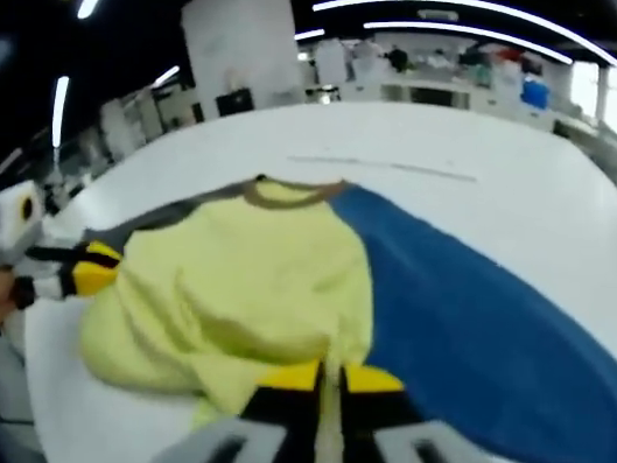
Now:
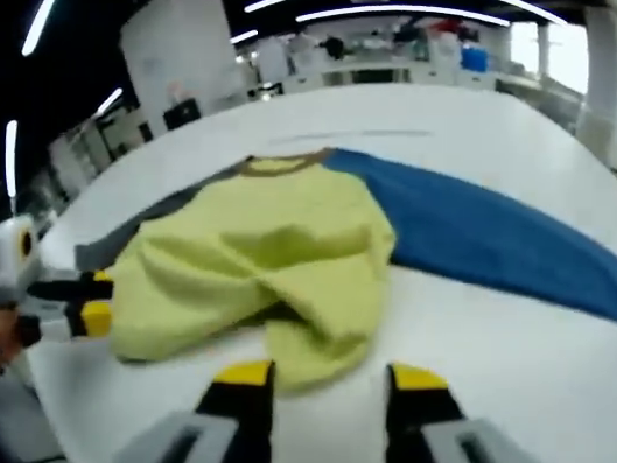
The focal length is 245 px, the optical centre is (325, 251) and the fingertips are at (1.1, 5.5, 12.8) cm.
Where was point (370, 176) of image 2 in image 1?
[374, 236]
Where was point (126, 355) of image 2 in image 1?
[88, 363]
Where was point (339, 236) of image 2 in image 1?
[295, 339]
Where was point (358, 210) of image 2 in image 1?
[339, 290]
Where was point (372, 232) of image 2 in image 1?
[333, 343]
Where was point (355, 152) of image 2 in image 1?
[374, 193]
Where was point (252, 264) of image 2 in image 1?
[200, 336]
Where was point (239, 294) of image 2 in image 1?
[176, 368]
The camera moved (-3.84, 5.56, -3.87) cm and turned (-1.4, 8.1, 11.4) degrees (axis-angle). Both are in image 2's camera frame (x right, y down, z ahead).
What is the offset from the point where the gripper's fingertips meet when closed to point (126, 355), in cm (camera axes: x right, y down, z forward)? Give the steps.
In image 1: (88, 363)
Lens distortion: too large to triangulate
Depth ≈ 13.5 cm
Right of the camera ≈ -16.0 cm
Down from the camera ≈ 8.3 cm
From the fingertips = (right, down, depth) - fingertips = (-16.0, 8.3, 13.5) - (1.1, 5.5, 12.8) = (-17.1, 2.8, 0.7) cm
Would closing now pinch that exact spot? no
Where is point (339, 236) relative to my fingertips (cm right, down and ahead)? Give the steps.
In image 1: (295, 339)
Lens distortion: small
With the camera's turn undone = (295, 339) rotated by (1.4, -8.1, -11.4) degrees = (278, 342)
Shift in y = 342 - 236 = 106 px
Pixels from centre = 342 - 251 = 91 px
Depth = (focal length · move down - pixels from centre · move ahead) / shift = (245 · 5.56 - 91 · (-3.87)) / 106 = (1362.2 - (-352.17)) / 106 = 1714.37 / 106 = 16.2 cm
Right of the camera = (x - centre x) · depth / focal length = (339 - 325) · 16.2 / 245 = 0.9 cm
Down from the camera = (y - centre y) · depth / focal length = (236 - 251) · 16.2 / 245 = -1.0 cm
From the fingertips = (right, down, depth) - fingertips = (0.9, -1.0, 16.2) - (1.1, 5.5, 12.8) = (-0.2, -6.5, 3.4) cm
Would closing now pinch that exact spot? no
